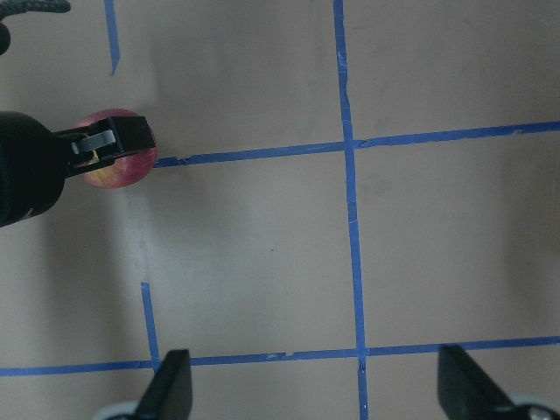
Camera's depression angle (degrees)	81 deg
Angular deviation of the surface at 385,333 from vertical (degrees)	90 deg
